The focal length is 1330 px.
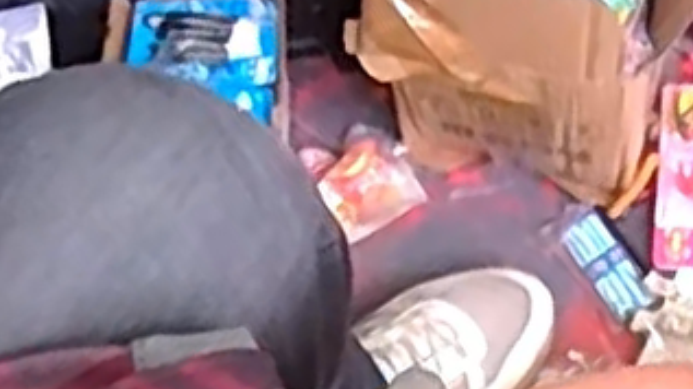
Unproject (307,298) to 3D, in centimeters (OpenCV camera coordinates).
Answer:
(-1.2, 3.3, 43.4)

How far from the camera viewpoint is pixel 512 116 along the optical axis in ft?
2.543

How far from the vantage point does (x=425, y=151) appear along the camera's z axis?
35.50 inches

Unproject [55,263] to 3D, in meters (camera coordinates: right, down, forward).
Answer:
(-0.078, 0.018, 0.378)

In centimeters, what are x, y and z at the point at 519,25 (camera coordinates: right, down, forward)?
(9.1, -8.9, 69.1)

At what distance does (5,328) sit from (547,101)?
423 millimetres

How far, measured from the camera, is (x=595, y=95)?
0.724 m

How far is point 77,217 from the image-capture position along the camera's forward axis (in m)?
0.378

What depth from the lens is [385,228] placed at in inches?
35.98

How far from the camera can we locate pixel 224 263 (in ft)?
1.296

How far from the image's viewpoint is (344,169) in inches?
35.02

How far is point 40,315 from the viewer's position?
0.378 meters

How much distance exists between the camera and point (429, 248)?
2.976 ft

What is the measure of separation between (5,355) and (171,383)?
6.6cm
